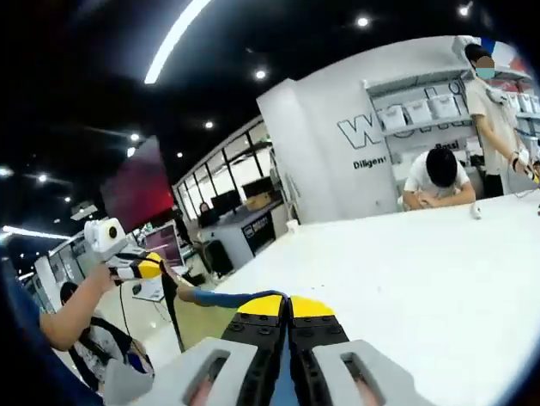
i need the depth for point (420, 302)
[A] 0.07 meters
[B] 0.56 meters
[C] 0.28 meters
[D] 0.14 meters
C

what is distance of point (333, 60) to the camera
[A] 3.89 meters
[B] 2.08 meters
B

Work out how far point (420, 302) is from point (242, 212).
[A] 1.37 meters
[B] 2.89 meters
B

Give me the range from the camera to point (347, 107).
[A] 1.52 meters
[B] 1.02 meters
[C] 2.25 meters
C

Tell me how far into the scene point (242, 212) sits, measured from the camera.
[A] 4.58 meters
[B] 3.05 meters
B

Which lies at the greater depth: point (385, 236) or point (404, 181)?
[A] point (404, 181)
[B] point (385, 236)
A

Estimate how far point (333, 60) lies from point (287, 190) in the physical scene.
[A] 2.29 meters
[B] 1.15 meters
A

